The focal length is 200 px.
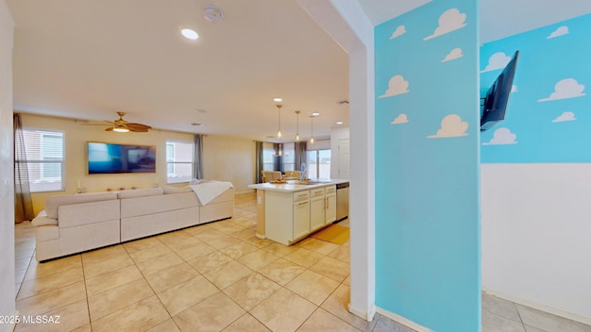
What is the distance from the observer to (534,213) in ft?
5.64

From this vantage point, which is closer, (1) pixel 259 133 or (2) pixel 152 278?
(2) pixel 152 278

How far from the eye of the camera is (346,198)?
4.44 m

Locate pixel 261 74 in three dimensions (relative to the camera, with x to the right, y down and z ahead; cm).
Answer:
(-42, -113, 249)

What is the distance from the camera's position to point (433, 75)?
1432mm

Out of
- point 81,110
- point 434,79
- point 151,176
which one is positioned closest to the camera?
point 434,79

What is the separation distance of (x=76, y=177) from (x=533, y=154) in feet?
26.4

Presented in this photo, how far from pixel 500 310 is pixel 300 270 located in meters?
1.75

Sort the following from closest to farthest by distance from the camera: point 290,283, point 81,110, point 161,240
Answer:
point 290,283 → point 161,240 → point 81,110

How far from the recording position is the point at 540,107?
1700mm

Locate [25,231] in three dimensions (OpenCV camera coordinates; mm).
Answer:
(-4917, 1194, 3593)

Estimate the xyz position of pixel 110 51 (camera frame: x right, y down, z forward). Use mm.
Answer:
(-1824, -1133, 1950)

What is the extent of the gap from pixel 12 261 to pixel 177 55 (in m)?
2.14

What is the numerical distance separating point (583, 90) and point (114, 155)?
26.4 ft

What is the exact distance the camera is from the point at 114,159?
537 centimetres

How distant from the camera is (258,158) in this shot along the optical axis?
8911 mm

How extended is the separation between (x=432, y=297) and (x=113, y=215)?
157 inches

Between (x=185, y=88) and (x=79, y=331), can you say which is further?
(x=185, y=88)

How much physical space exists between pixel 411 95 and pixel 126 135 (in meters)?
6.92

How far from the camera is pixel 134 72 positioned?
2.39 meters

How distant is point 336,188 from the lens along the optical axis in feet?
13.6

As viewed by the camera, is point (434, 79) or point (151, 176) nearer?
point (434, 79)

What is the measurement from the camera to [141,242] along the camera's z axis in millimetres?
3099
